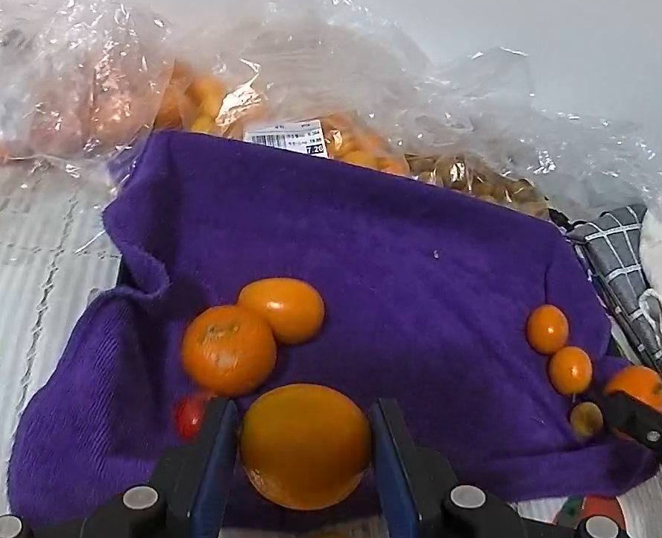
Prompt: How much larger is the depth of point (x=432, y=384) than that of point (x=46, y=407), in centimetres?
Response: 11.1

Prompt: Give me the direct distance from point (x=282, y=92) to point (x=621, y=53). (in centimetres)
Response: 39.4

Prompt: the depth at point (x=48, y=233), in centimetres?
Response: 22.3

